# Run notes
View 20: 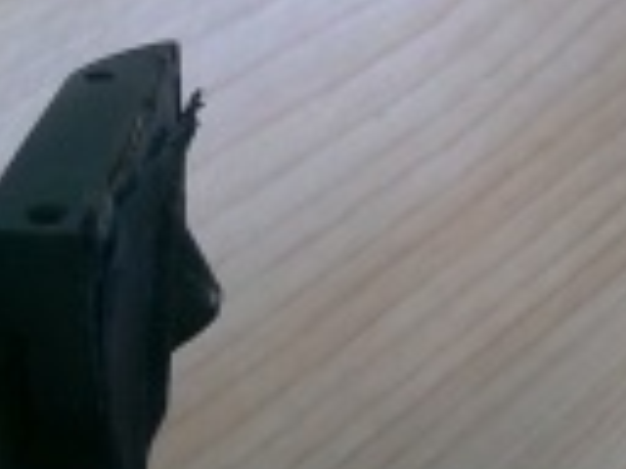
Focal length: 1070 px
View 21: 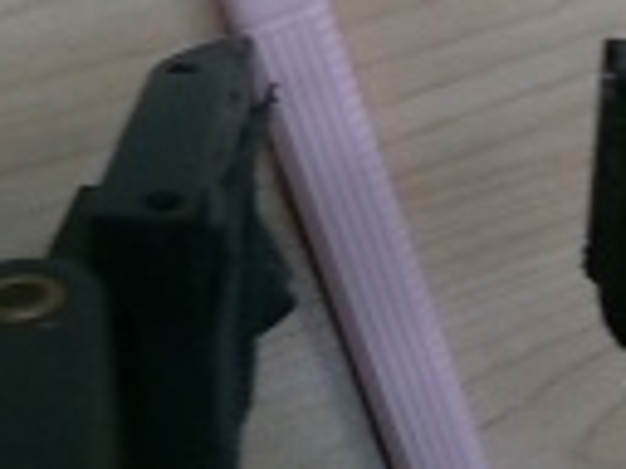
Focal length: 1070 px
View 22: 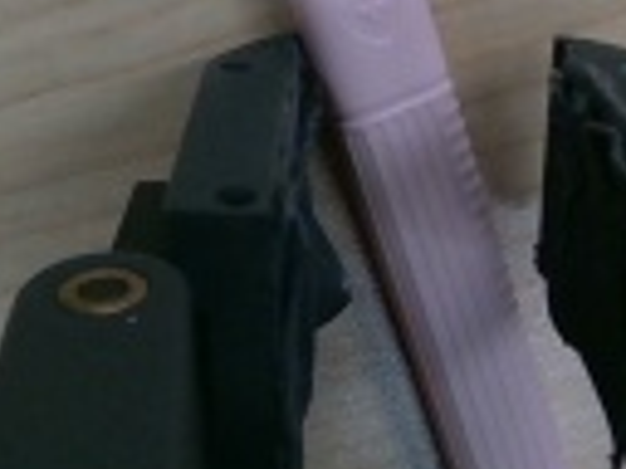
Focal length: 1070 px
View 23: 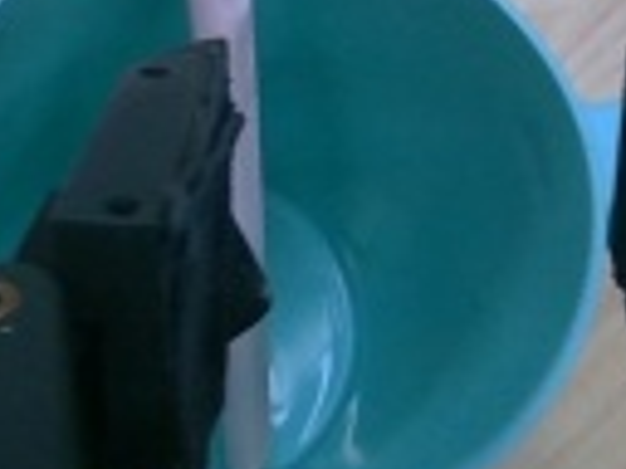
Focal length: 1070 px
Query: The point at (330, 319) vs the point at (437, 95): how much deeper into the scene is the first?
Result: 5.8 cm
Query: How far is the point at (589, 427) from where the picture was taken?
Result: 24.2 cm
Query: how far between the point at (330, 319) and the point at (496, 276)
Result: 6.6 cm
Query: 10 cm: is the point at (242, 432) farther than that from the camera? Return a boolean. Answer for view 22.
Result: False
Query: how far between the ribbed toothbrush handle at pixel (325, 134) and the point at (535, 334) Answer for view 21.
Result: 4.3 cm
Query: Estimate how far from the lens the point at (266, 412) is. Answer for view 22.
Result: 7.5 cm
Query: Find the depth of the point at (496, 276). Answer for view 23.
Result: 17.0 cm
